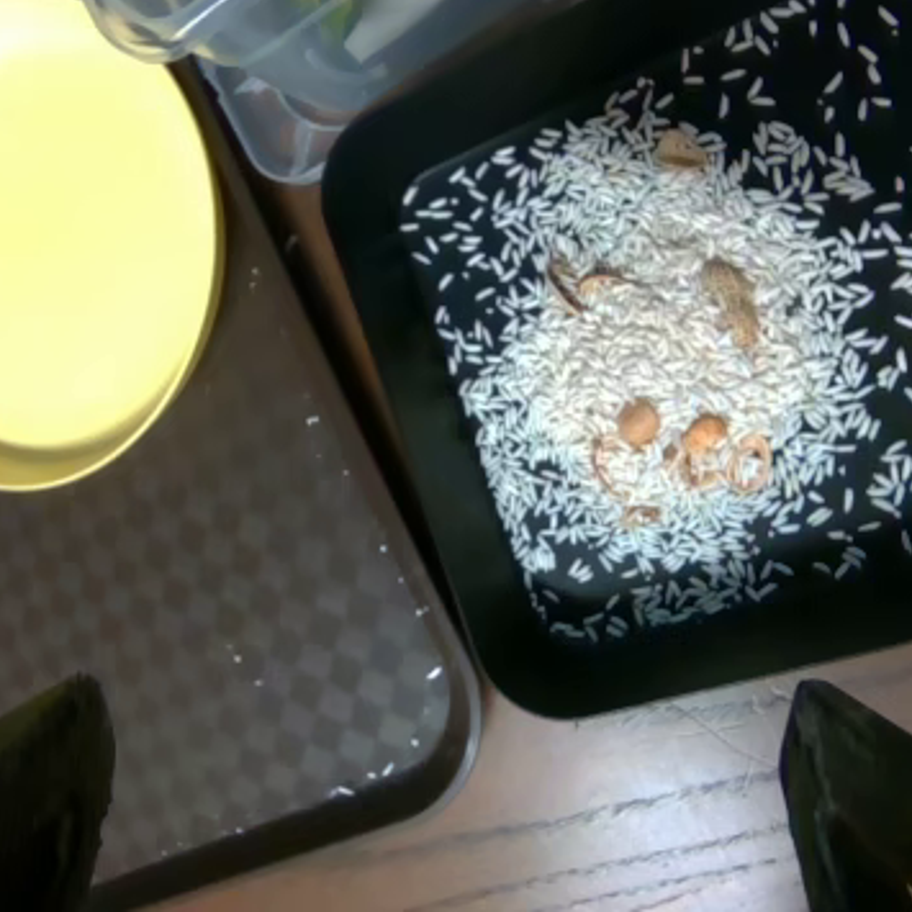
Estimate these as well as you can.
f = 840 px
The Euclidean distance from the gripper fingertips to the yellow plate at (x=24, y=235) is 0.311 meters.
